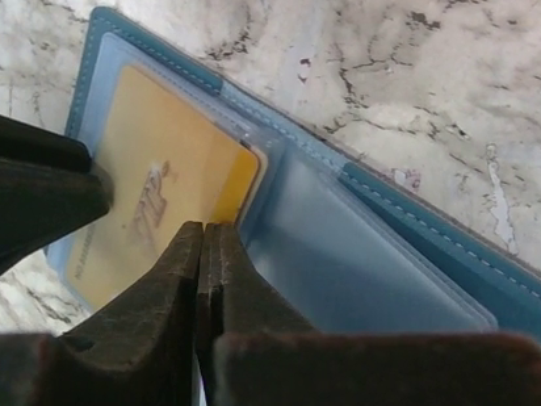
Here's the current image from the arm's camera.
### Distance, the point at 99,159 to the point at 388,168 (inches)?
3.7 inches

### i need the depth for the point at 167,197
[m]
0.165 metres

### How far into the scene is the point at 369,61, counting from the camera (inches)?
5.2 inches

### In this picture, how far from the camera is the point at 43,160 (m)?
0.169 metres

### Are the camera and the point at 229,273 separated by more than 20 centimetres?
no

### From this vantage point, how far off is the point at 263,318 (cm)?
8.5 centimetres

